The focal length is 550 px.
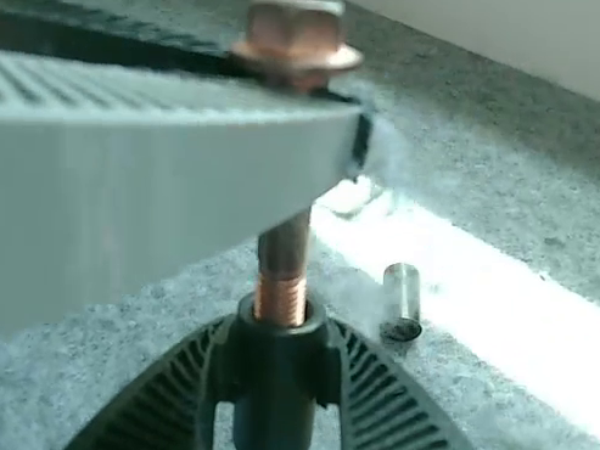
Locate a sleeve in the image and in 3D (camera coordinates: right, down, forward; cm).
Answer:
(273, 404), at (-0.6, 3.7, 11.4)

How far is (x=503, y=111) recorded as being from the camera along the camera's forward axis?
0.402 m

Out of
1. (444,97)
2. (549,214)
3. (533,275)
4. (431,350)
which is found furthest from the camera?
(444,97)

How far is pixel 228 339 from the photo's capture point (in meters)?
0.114

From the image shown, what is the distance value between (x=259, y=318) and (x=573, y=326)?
20.7 centimetres

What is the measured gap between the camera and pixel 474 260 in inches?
11.39

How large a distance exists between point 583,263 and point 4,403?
0.284 metres

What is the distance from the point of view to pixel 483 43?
463 mm

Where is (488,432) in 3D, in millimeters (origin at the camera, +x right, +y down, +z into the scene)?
(76, 84, 220)

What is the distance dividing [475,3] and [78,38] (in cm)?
43.5

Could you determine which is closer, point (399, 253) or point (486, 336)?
point (486, 336)

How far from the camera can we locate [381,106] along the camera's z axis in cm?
39.7

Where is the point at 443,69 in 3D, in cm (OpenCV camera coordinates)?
(11.6, -12.6, 44.3)

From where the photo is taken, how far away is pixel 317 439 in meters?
0.215

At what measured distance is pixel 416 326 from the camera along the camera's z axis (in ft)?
0.792

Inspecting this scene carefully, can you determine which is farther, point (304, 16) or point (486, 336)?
point (486, 336)

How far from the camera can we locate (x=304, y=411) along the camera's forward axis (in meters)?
0.117

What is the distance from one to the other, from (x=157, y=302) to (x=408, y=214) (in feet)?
0.481
